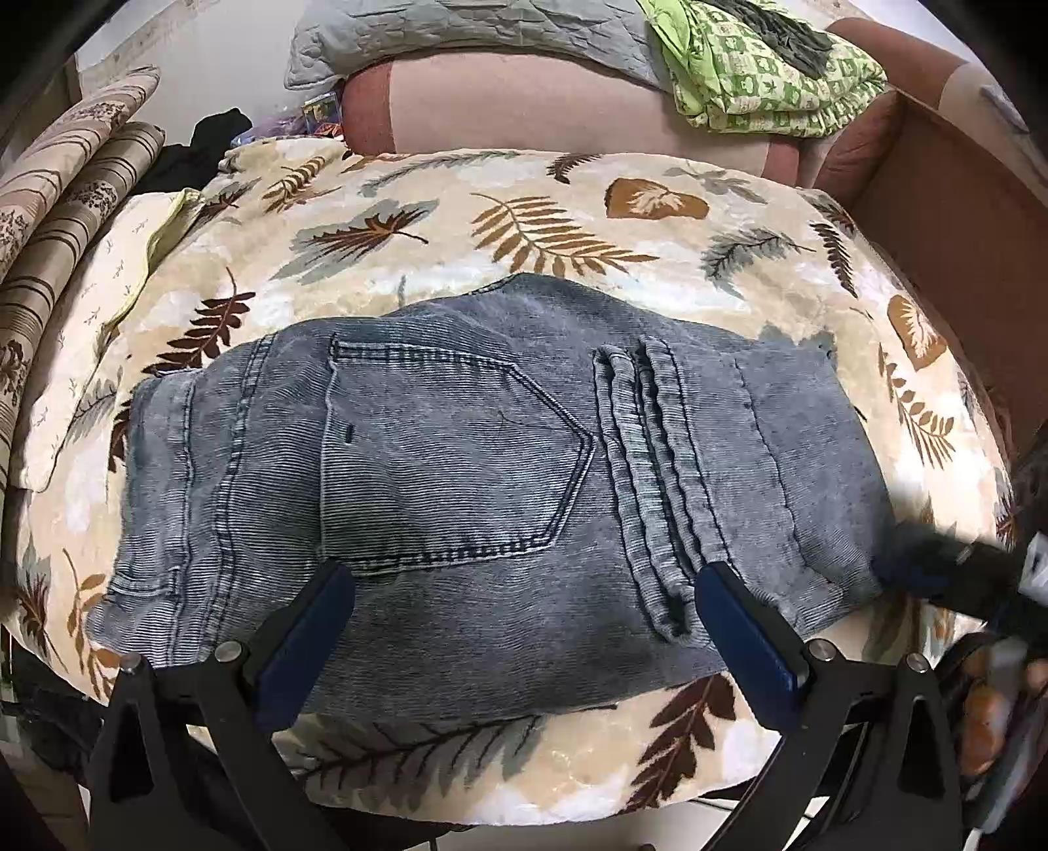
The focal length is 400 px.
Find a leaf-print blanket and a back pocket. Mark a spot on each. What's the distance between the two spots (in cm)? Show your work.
Leaf-print blanket: at (303, 232), depth: about 32.5 cm
Back pocket: at (449, 459), depth: about 17.4 cm
Offset in the image plane: about 29.8 cm
Depth offset = 32.5 - 17.4 = 15.1 cm
Distance = sqrt(offset in the image plane^2 + depth offset^2) = sqrt(29.8^2 + 15.1^2) = 33.4 cm
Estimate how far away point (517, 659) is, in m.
0.14
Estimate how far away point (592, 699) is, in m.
0.13
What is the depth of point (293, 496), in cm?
14.6
